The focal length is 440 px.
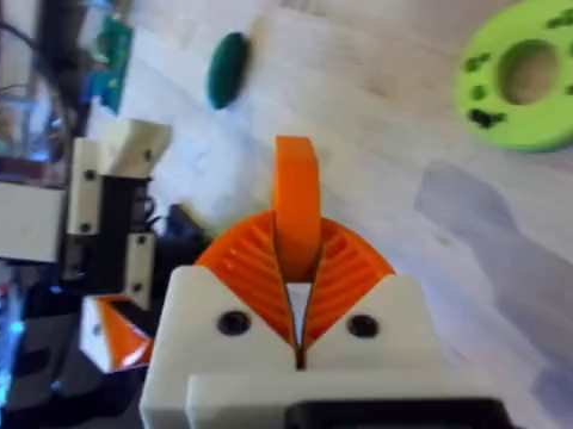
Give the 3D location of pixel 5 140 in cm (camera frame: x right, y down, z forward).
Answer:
(-128.7, -34.3, 201.2)

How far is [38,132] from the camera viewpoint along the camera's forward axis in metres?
1.642

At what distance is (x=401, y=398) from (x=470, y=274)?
0.209m

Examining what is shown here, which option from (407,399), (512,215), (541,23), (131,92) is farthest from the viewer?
(131,92)

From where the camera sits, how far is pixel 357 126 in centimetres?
37.1

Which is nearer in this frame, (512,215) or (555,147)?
(555,147)

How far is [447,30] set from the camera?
0.309 meters

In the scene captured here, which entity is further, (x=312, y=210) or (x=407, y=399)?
(x=312, y=210)

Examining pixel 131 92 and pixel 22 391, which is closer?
pixel 22 391

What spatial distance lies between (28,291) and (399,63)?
38.9cm

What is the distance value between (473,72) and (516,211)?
0.307ft

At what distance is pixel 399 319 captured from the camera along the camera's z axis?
0.475 ft

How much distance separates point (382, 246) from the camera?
0.350 metres

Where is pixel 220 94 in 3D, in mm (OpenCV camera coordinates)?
(-76, -138, 499)

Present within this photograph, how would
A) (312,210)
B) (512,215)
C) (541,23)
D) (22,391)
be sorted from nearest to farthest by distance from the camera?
(312,210), (541,23), (512,215), (22,391)

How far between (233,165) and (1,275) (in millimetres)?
3197

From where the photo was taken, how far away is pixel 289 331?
5.62 inches

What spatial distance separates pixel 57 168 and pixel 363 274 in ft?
5.158

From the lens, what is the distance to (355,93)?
0.373 metres

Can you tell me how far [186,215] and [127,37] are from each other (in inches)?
15.09

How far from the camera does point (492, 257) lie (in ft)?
0.926

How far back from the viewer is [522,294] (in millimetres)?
268

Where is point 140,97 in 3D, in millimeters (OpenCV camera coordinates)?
(-244, -197, 729)
